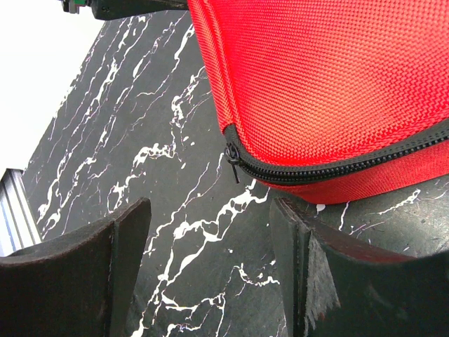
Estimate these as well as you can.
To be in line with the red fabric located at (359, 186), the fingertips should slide 0.081 m right.
